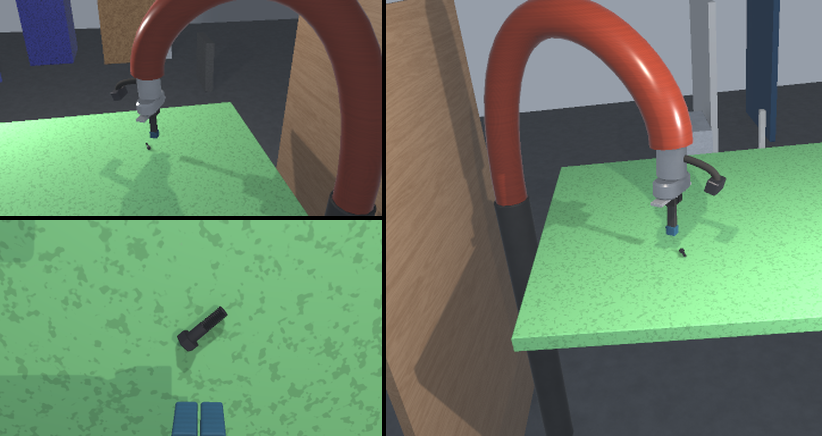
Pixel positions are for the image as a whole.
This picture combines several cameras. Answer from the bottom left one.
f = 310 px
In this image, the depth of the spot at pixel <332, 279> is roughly 14.4 centimeters.
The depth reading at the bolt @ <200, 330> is 14.5 centimeters.
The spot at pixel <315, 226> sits 13.3 centimeters from the camera.
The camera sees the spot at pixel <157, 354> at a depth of 15.9 centimeters.
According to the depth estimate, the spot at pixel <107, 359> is 15.9 centimeters from the camera.
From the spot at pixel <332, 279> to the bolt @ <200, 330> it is 6.7 centimeters.
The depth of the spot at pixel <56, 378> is 16.3 centimeters.
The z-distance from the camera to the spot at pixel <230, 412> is 17.4 centimeters.
